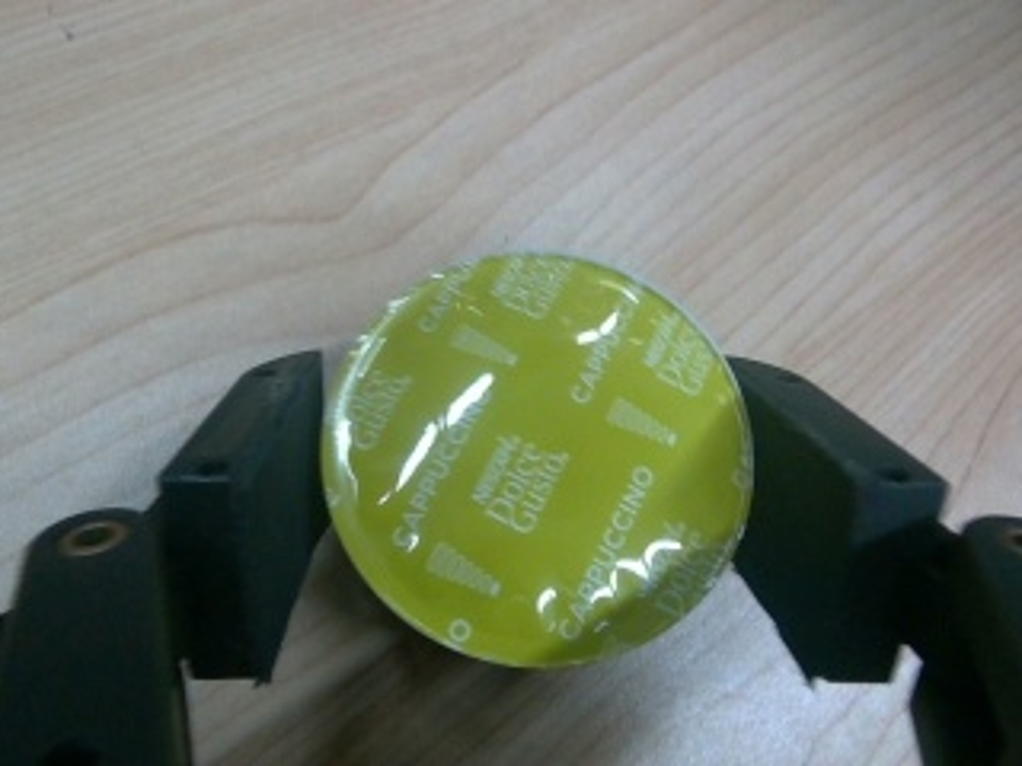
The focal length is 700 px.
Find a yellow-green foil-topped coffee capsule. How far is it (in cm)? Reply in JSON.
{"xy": [534, 442], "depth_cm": 7.4}
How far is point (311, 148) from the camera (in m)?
0.14
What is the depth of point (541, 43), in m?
0.16
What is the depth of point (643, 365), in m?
0.08
